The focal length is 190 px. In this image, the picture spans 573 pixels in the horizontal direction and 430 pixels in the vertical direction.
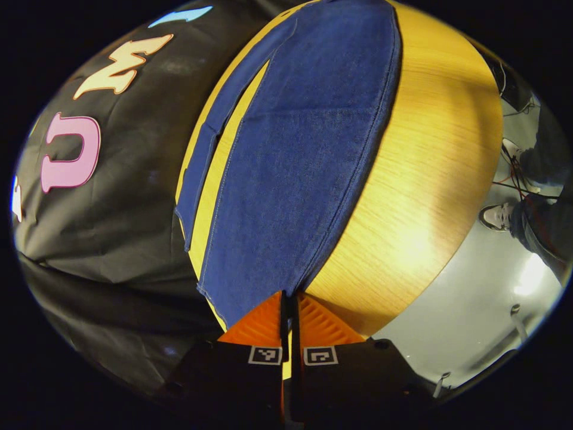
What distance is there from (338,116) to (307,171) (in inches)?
2.23

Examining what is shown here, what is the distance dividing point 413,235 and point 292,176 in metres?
0.11

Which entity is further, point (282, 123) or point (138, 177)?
point (138, 177)

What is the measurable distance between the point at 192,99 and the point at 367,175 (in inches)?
27.78

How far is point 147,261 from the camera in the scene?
25.73 inches

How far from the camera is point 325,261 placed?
0.429ft

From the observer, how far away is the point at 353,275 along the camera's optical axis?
11.3 cm

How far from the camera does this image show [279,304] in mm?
120

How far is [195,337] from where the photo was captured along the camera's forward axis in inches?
19.24

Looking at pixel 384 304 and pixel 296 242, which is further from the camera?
pixel 296 242

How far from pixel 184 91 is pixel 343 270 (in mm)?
749

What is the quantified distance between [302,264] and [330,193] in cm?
6.6

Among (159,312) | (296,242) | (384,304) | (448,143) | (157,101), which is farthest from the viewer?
(159,312)

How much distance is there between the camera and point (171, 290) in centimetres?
68.8

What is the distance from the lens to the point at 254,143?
0.22m

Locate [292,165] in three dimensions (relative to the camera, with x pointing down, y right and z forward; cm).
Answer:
(-4.9, 0.5, 16.2)

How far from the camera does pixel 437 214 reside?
77 millimetres

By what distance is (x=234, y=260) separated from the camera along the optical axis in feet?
0.76

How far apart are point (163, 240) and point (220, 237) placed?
1.997ft

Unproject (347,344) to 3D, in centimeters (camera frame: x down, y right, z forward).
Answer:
(6.6, 2.7, 6.4)

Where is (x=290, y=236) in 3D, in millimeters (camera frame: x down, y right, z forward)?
(20, 4, 157)

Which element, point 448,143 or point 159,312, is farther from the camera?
point 159,312

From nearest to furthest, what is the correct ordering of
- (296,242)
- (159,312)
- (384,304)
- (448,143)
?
(448,143), (384,304), (296,242), (159,312)
